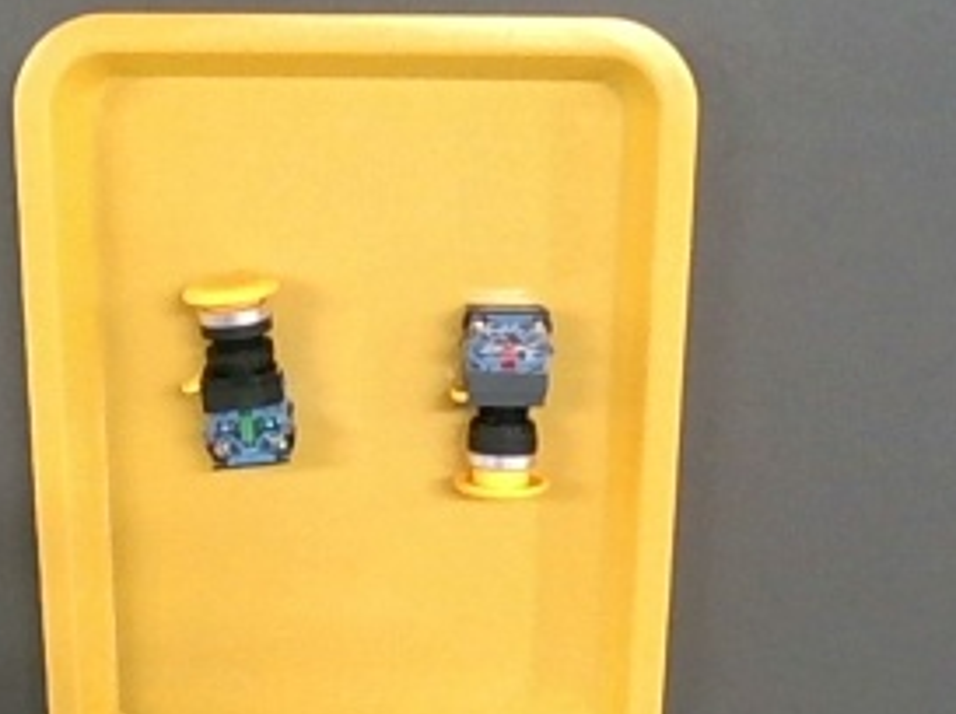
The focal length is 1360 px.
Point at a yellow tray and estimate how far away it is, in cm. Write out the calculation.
Position in the image: (313, 628)
Opposite edges: (33, 409), (677, 409)
Size in pixels = 677 − 33 = 644 px
True size ≈ 26.1 cm
Depth = focal length × true size / size in pixels = 1360 × 26.1 / 644 = 55.1 cm
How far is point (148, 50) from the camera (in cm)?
51.8
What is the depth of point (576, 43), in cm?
51.8
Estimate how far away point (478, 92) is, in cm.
54.5
